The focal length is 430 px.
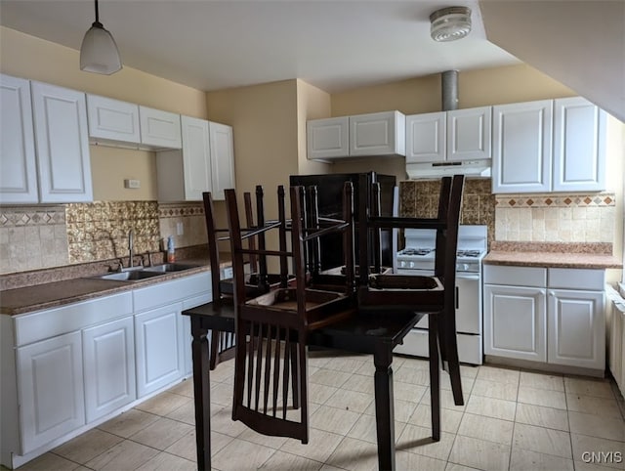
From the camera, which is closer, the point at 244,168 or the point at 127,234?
the point at 127,234

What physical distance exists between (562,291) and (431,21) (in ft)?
7.02

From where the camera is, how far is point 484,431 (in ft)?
8.37

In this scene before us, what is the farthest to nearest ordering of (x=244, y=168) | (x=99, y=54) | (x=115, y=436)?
1. (x=244, y=168)
2. (x=115, y=436)
3. (x=99, y=54)

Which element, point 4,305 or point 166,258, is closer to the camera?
point 4,305

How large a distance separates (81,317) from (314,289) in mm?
1511

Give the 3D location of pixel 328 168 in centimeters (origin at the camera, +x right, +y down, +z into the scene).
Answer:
(17, -71, 454)

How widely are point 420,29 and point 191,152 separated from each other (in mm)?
2114

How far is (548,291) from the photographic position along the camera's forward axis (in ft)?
10.6

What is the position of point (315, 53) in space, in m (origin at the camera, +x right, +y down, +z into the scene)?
(0.03, -1.41, 3.32)

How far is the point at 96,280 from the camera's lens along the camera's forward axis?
3.01 m

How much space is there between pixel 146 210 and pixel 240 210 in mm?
903

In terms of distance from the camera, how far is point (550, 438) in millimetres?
2463

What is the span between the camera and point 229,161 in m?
4.28

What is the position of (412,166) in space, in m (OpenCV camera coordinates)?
(0.91, -0.63, 3.91)

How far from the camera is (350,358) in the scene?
3729mm

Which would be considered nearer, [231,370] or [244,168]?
[231,370]

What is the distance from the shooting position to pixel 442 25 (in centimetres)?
266

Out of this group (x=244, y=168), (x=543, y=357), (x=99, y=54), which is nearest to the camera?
(x=99, y=54)

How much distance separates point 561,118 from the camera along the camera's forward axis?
334cm

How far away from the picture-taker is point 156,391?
3.08 m

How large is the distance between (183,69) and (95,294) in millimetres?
2062

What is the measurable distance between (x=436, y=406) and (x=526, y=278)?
146 cm
